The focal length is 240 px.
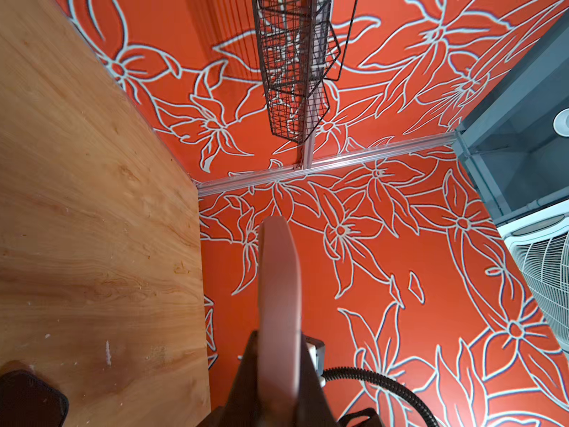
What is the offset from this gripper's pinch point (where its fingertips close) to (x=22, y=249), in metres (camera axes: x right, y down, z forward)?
(-0.243, -0.016, 0.119)

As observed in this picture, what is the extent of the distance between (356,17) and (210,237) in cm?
68.6

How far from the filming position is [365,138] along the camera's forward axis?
32.12 inches

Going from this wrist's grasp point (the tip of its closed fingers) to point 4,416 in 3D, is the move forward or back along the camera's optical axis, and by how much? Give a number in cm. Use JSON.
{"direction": "forward", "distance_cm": 8.2}

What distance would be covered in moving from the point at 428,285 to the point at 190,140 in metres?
0.800

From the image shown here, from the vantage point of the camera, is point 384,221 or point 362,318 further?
point 384,221

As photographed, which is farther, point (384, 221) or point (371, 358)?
point (384, 221)

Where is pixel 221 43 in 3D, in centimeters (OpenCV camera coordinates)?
(-12.1, -30.1, 43.8)

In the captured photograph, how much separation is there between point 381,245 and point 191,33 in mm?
731

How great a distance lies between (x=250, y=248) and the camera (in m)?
0.805

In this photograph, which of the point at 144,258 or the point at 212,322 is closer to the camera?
the point at 144,258

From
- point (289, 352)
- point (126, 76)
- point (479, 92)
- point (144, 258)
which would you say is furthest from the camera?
point (479, 92)

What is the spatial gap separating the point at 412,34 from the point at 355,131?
28.8 centimetres

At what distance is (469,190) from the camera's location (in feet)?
2.776

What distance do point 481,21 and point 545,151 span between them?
2.818 metres

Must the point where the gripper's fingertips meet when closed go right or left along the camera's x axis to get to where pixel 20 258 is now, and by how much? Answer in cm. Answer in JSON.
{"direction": "left", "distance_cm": 24.1}

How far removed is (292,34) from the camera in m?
0.444

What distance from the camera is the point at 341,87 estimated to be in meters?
0.589

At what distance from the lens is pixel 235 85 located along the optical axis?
52.2cm

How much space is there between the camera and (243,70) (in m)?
0.496

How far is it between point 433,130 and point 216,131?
743 millimetres

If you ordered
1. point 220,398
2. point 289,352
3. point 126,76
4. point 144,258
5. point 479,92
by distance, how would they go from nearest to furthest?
1. point 289,352
2. point 144,258
3. point 126,76
4. point 220,398
5. point 479,92

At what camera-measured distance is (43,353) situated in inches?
8.66

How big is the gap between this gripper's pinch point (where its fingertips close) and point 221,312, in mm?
718

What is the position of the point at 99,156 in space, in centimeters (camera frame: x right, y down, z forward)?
(-27.6, -8.0, 33.8)

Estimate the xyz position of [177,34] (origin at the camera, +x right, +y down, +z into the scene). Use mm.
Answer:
(-191, -297, 404)

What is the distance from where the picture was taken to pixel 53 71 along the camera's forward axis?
279 millimetres
